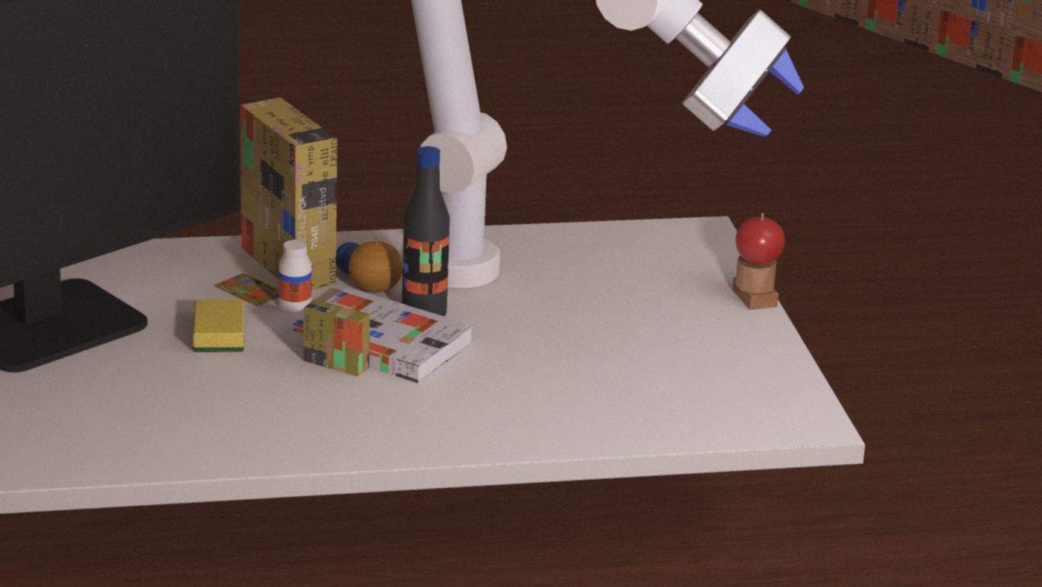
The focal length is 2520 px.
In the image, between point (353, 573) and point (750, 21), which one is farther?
point (353, 573)

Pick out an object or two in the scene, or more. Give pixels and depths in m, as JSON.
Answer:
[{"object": "book", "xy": [401, 335], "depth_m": 3.213}, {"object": "card", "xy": [249, 289], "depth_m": 3.365}]

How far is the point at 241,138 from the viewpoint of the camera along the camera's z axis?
11.157ft

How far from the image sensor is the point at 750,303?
11.053 feet

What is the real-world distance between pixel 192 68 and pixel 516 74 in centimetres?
278.9

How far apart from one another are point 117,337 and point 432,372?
0.408 m

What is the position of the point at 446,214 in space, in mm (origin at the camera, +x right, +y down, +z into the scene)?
(-96, -103, 3259)

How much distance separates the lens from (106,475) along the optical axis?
9.589 feet

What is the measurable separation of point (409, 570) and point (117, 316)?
960 millimetres

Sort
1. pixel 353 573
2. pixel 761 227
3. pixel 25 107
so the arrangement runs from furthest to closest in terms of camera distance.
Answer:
pixel 353 573
pixel 761 227
pixel 25 107

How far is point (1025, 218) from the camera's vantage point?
5382 mm

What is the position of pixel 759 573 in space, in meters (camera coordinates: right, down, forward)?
(0.387, 0.455, 4.088)

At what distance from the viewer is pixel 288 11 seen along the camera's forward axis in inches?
248.79

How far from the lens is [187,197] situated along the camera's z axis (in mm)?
3325

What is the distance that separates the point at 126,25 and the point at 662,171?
2.505 meters

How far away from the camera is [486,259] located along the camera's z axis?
339.9 centimetres

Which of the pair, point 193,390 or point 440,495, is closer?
point 193,390

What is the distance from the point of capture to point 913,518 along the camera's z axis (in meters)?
4.262
